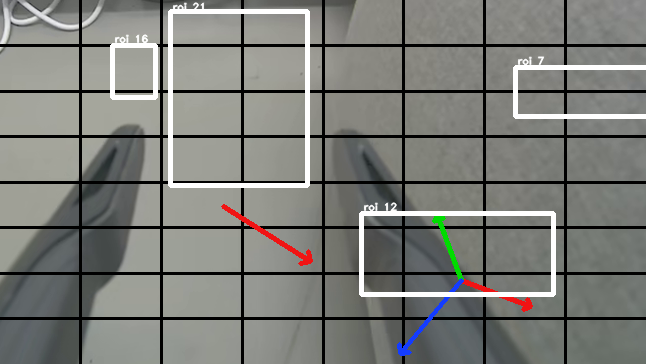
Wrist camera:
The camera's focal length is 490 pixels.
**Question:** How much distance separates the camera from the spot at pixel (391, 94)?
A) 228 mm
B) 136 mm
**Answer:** A

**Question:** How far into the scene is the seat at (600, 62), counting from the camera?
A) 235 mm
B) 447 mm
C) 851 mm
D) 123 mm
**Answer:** D

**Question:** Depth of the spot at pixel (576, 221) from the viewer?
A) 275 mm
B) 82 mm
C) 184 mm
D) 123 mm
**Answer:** D

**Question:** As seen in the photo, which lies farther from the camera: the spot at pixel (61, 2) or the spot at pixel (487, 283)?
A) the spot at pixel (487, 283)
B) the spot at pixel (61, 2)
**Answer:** B

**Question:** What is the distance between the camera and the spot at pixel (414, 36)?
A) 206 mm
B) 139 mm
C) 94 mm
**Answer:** A

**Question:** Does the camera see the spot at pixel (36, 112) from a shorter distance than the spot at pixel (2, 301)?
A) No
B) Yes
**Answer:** A

